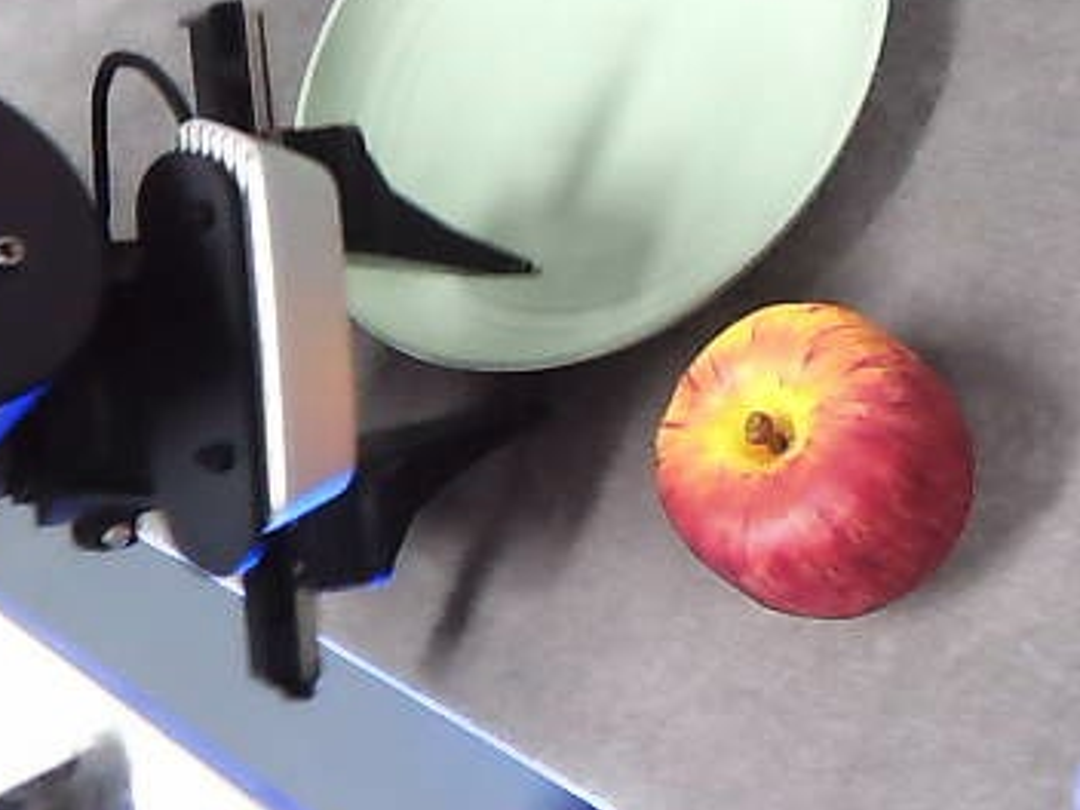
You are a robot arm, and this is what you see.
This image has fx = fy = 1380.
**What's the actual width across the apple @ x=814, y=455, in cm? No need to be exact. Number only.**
7

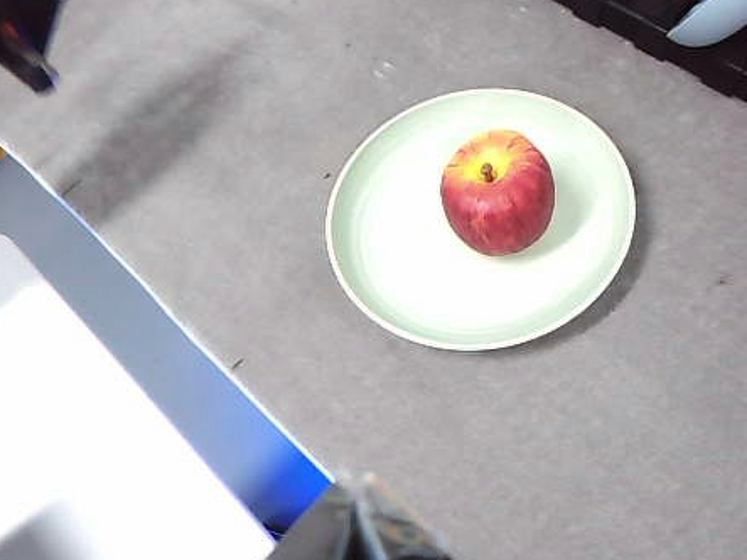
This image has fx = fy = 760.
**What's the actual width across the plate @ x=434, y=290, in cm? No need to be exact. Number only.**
20

